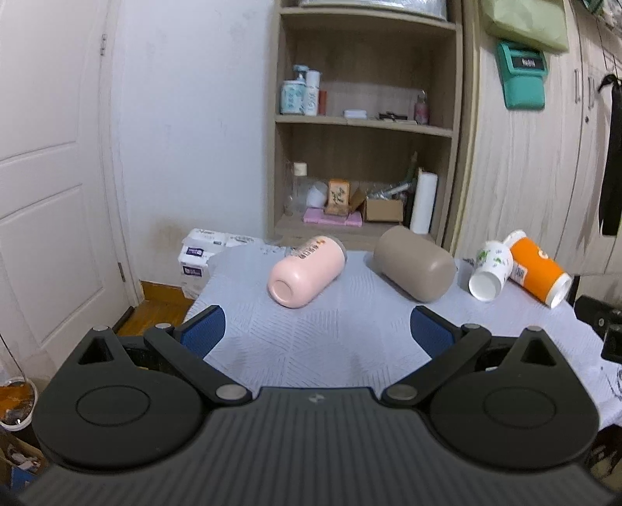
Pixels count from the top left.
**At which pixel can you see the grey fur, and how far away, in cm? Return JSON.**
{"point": null, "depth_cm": null}

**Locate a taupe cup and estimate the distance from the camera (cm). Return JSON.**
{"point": [414, 262], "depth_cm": 36.2}

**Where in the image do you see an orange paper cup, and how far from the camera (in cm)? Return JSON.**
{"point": [539, 270], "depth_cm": 36.6}

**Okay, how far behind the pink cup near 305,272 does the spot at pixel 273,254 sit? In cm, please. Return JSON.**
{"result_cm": 14.6}

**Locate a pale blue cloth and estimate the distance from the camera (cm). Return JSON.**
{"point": [331, 342], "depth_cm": 29.9}

